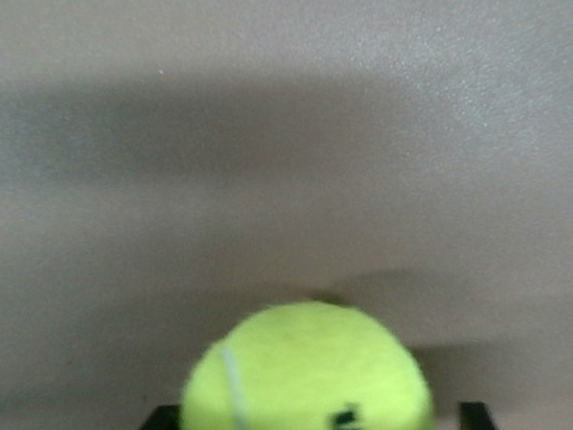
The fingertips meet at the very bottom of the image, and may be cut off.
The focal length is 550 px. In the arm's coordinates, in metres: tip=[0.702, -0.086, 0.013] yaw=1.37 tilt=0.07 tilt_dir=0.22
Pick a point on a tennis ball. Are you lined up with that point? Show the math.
Tennis ball: pixel (306, 415)
Where the gripper would land: (322, 422)
Error right in the picture ~ -0.001 m
Error up in the picture ~ 0.026 m
Picture right, in the arm's axes = (cos(yaw), sin(yaw)) = (cos(1.37), sin(1.37)) = (0.199, 0.980)
Picture up, in the arm's axes = (-sin(yaw), cos(yaw)) = (-0.980, 0.199)
Move = error right * picture right + error up * picture up = -0.001 * (0.199, 0.980) + 0.026 * (-0.980, 0.199) = (-0.026, 0.004) m
Goal = tip + move = (0.702, -0.086) + (-0.026, 0.004) = (0.676, -0.082) m
Length of the move = sqrt((-0.026)**2 + 0.004**2) = 0.026 m
Lined up (within 0.02 m)? 0.026 >= 0.02, so no
